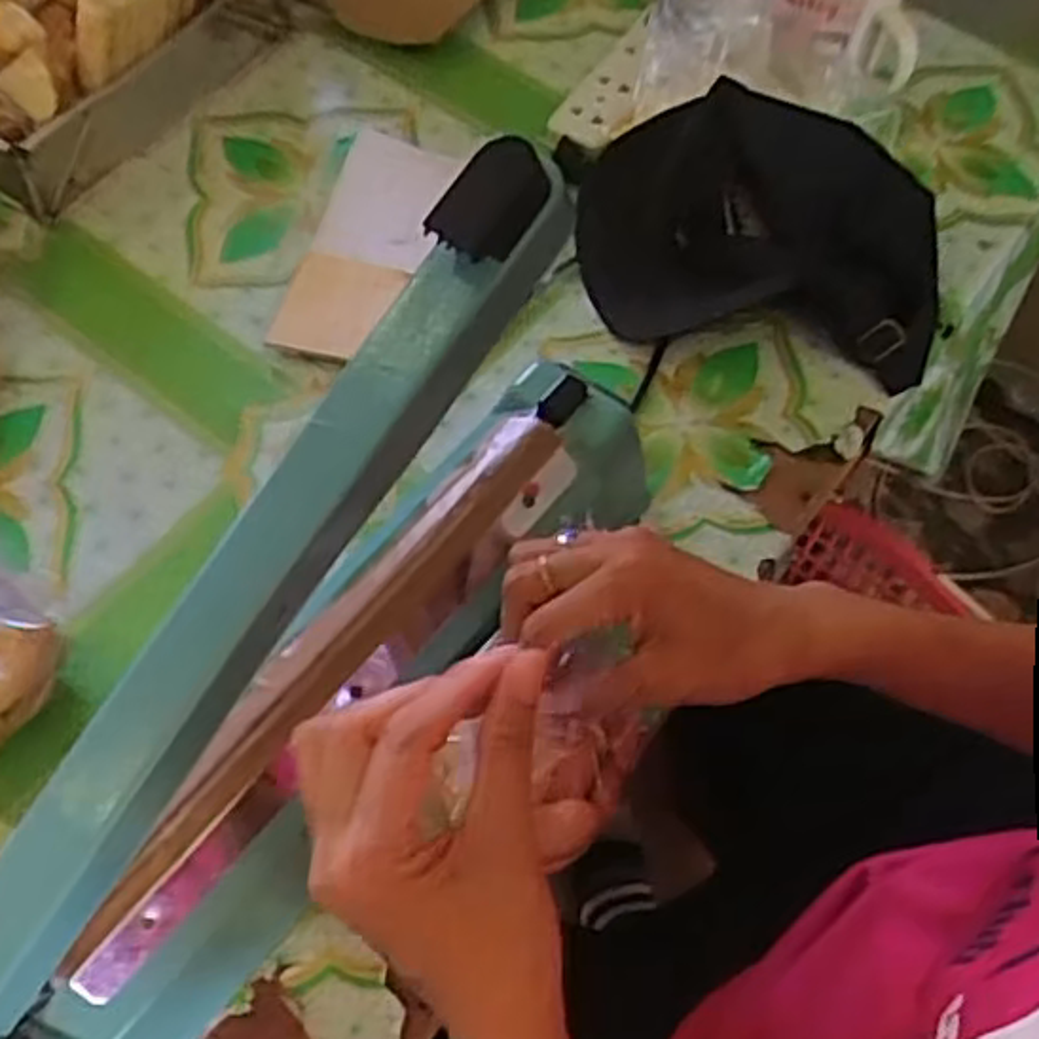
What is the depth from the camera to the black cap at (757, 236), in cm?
63.9
